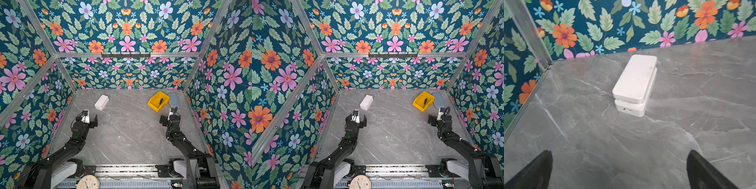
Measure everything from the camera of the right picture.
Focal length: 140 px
Is the white rectangular plastic box at (633, 81) located on the left relative to the gripper in this image? Yes or no?
no
What's the range from the camera to the white rectangular plastic box at (633, 81)? Tell me briefly.
About 29.2 cm.
